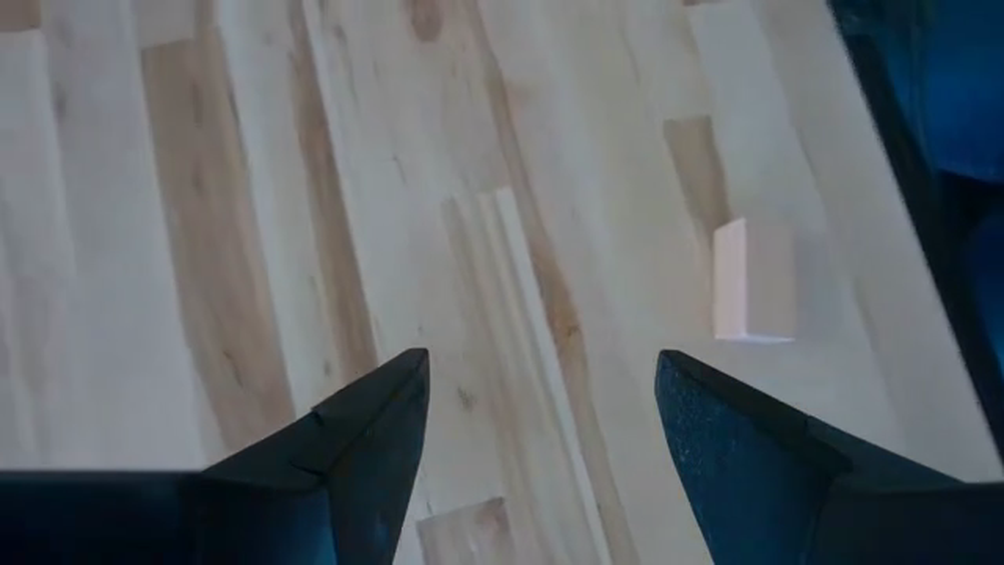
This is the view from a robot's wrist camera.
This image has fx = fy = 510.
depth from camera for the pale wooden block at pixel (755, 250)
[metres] 0.248
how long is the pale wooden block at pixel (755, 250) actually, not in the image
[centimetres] 6.0
